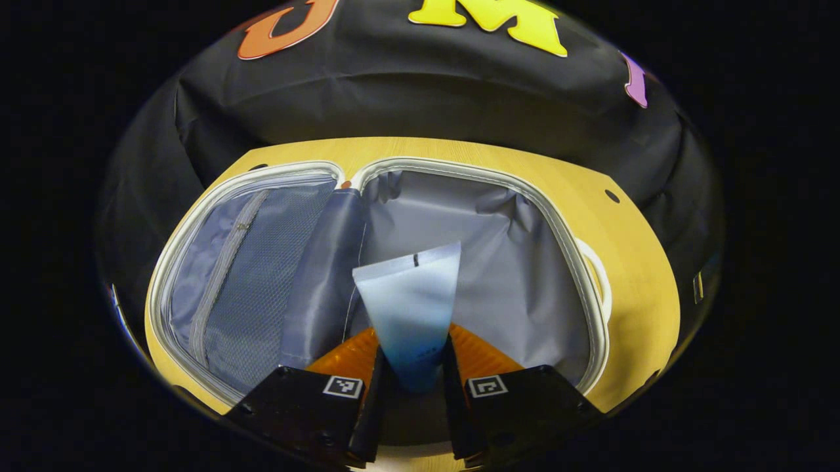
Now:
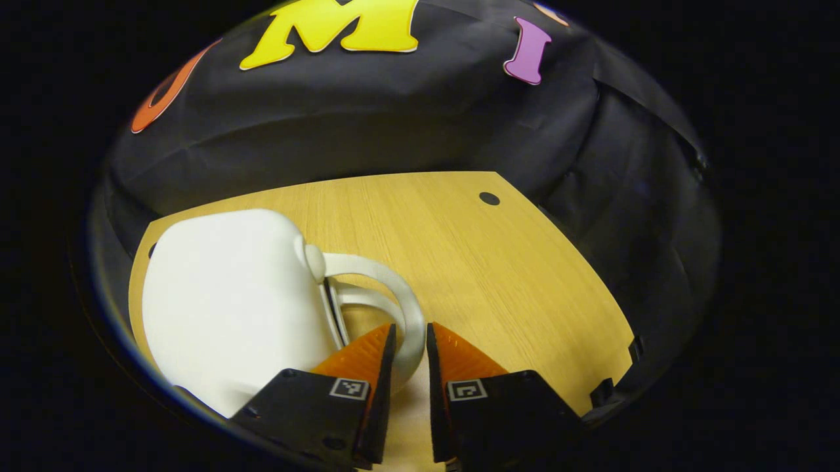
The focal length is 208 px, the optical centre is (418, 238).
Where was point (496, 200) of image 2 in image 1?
[617, 199]
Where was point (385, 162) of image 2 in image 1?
[535, 142]
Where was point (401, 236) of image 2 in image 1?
[561, 207]
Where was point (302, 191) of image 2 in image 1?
[456, 147]
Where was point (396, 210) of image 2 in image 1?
[551, 185]
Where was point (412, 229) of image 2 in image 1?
[567, 203]
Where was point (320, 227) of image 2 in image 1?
hidden
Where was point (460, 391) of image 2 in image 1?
on the gripper
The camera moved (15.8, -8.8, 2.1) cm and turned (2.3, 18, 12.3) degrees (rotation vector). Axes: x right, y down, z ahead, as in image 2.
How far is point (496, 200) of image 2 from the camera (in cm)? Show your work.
In image 1: (617, 199)
Lens distortion: too large to triangulate
Depth ≈ 46.6 cm
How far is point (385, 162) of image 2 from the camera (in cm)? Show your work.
In image 1: (535, 142)
Lens distortion: too large to triangulate
Depth ≈ 43.6 cm
